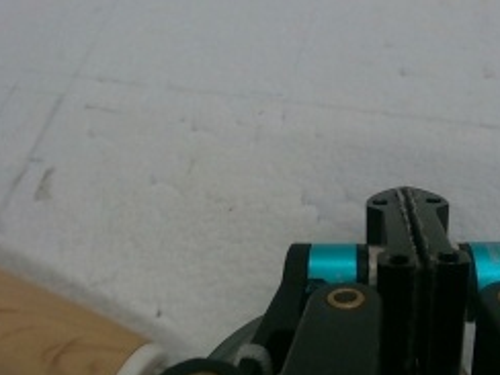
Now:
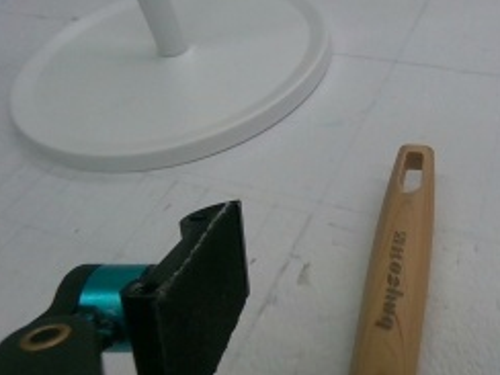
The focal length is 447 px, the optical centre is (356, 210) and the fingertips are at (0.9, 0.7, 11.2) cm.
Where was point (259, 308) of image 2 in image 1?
out of view
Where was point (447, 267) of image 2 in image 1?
[241, 149]
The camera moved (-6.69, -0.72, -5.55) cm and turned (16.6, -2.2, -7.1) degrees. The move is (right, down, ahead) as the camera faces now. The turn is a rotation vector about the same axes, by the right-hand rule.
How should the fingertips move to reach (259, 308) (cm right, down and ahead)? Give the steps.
Same point in image 1: out of view, so can't triangulate
Depth by eye ~ 18.1 cm
Right of the camera = (x - centre x) * depth / focal length = (259 - 356) * 18.1 / 447 = -3.9 cm
Down from the camera = (y - centre y) * depth / focal length = (308 - 210) * 18.1 / 447 = 4.0 cm
From the fingertips = (right, down, depth) - fingertips = (-3.9, 4.0, 18.1) - (0.9, 0.7, 11.2) = (-4.8, 3.3, 6.9) cm
Between the fingers? no
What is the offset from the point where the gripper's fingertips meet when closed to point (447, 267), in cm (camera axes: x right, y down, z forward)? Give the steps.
Same point in image 1: (241, 149)
Lens distortion: small
Without the rotation = (241, 149) rotated by (-16.6, 2.2, 7.1) degrees = (260, 266)
Disparity in x = 260 - 447 = -187 px
Pixels from centre = 260 - 356 = -96 px
Depth = (focal length * move right - pixels from centre * move ahead) / disparity = (447 * (-6.69) - (-96) * (-5.55)) / (-187) = (-2990.43 - 532.8) / (-187) = -3523.23 / (-187) = 18.8 cm
Right of the camera = (x - centre x) * depth / focal length = (447 - 356) * 18.8 / 447 = 3.8 cm
Down from the camera = (y - centre y) * depth / focal length = (267 - 210) * 18.8 / 447 = 2.4 cm
From the fingertips = (right, down, depth) - fingertips = (3.8, 2.4, 18.8) - (0.9, 0.7, 11.2) = (2.9, 1.7, 7.6) cm
Between the fingers? no
